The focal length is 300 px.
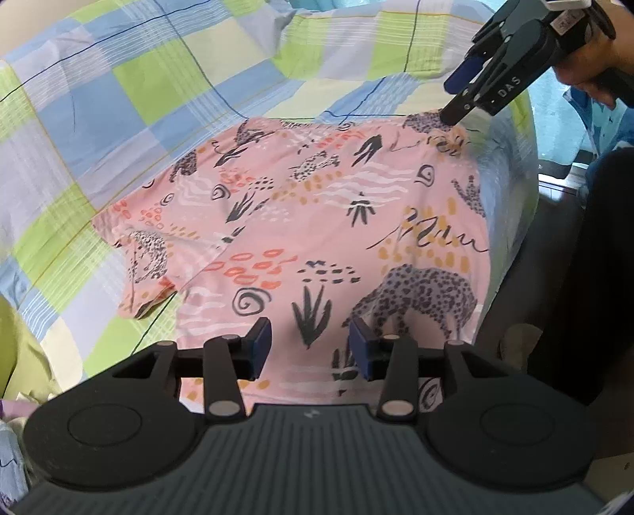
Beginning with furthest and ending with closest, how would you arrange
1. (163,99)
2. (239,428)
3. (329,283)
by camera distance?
(163,99) > (329,283) > (239,428)

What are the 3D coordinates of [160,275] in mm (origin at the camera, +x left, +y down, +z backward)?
(170, 16, -302)

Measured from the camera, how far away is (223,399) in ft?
0.214

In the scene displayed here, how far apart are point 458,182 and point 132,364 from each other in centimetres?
30.9

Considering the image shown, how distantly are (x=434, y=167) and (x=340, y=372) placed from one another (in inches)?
9.02

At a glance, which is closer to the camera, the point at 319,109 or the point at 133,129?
the point at 133,129

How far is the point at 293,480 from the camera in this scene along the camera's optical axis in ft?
0.135

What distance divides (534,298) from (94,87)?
3.467 feet

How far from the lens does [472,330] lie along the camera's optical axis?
0.784ft

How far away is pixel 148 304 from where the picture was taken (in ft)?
0.935

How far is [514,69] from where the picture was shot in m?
0.162

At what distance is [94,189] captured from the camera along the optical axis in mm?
363

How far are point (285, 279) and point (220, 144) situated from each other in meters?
0.344

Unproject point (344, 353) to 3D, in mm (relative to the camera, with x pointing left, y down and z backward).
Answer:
(-21, 63, -200)

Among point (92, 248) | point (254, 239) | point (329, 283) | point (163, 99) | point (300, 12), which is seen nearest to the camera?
point (329, 283)

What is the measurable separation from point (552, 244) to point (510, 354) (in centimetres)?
44.0

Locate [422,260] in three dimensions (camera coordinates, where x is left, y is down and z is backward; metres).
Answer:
(-0.086, -0.001, -0.231)

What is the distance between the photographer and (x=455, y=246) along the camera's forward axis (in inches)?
9.53

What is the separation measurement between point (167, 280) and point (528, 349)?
2.099 feet

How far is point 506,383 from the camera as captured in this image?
62 millimetres

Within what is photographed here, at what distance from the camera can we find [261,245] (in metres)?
0.284

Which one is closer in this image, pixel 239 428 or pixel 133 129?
pixel 239 428

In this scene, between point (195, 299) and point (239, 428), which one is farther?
point (195, 299)
